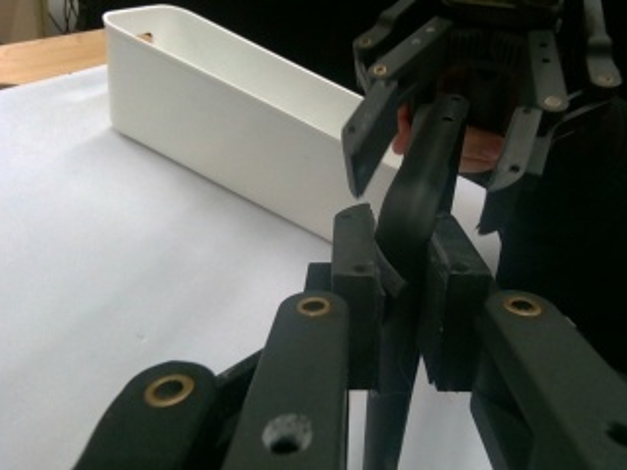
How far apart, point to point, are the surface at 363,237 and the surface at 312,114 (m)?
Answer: 0.32m
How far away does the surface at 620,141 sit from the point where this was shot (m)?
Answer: 0.24m
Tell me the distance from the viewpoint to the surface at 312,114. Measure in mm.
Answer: 391mm
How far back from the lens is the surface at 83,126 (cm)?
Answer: 38cm
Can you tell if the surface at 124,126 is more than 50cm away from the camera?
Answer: no
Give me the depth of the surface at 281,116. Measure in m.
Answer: 0.31m
